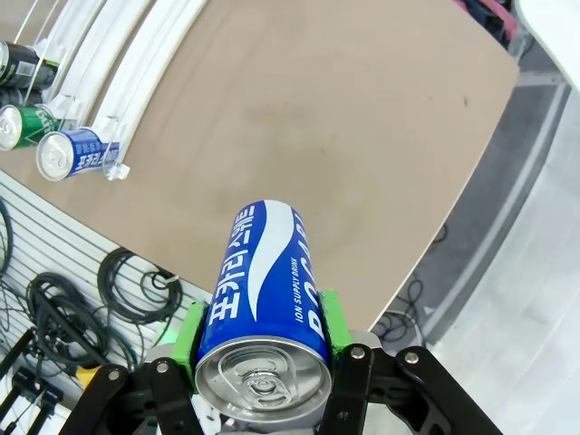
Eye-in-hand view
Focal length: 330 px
What depth does the camera see the surface at column 31, row 371 at?
A: 79 inches B: 25 inches C: 44 inches
B
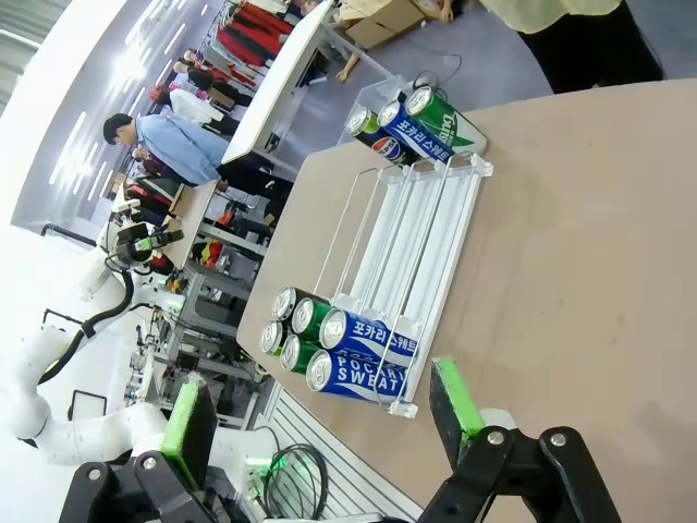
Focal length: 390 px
What depth does the camera see the surface at column 281, row 309 at?
A: 12 inches B: 23 inches
B
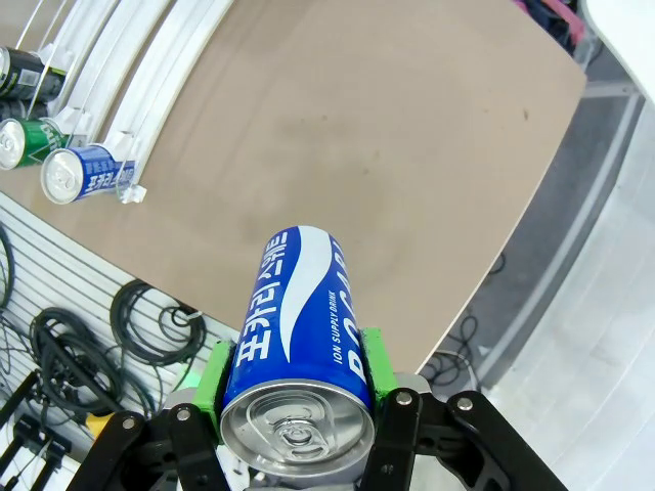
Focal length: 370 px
What depth does the camera see the surface at column 198, row 14 at?
A: 4 inches B: 26 inches C: 8 inches D: 14 inches
D
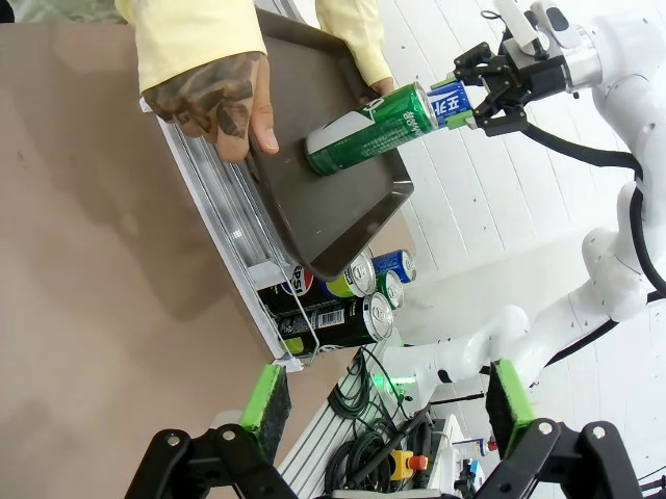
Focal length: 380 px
What depth does the camera see the surface at column 431, row 287 at?
A: 137 inches B: 80 inches C: 47 inches
B
